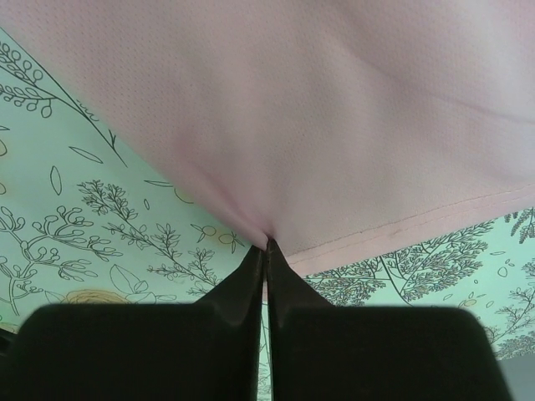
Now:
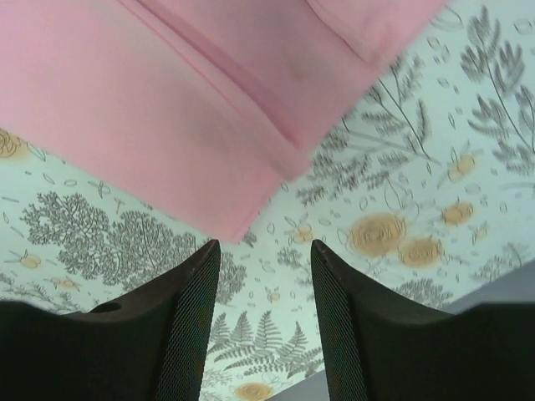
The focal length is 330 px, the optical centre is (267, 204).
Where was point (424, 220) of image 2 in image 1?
out of view
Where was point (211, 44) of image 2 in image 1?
out of view
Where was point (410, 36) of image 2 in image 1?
out of view
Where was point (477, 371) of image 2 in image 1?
on the gripper
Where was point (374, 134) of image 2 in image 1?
out of view
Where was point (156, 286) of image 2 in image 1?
on the gripper
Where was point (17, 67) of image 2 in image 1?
out of view
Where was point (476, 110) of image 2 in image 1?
out of view
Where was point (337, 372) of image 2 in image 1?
on the gripper
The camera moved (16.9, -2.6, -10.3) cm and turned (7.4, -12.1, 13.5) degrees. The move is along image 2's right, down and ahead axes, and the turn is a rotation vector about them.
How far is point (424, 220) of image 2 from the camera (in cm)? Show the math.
Same point in image 1: out of view, so can't triangulate
Depth ≈ 22.3 cm
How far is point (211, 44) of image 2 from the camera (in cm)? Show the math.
Same point in image 1: out of view, so can't triangulate
Depth ≈ 15.5 cm
